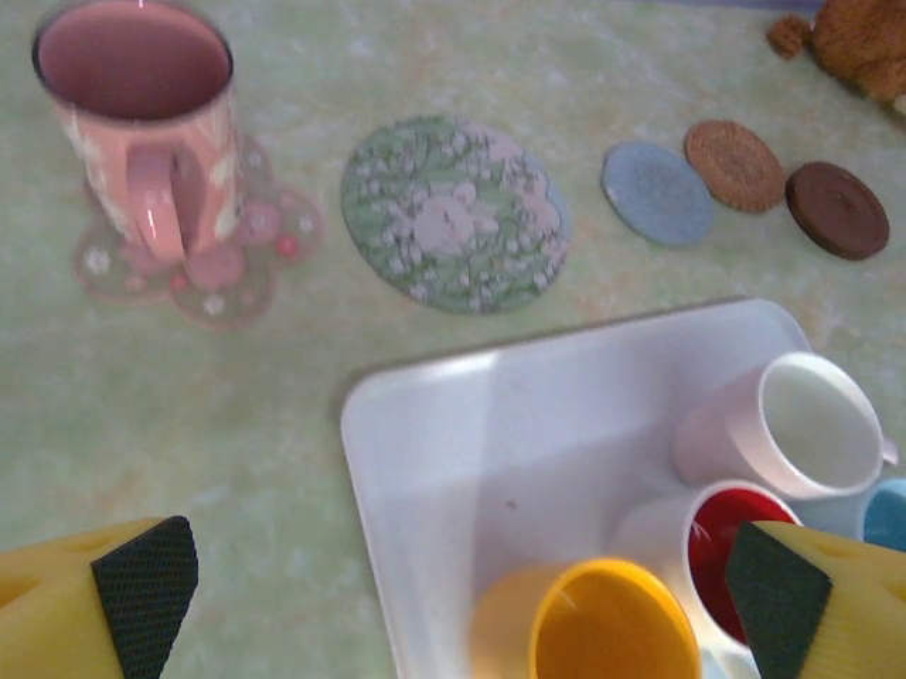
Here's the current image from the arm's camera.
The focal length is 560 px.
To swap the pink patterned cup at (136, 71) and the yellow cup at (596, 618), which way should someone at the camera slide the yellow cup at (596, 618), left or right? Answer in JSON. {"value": "left"}
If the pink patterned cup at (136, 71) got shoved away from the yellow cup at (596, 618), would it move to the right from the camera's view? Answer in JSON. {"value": "no"}
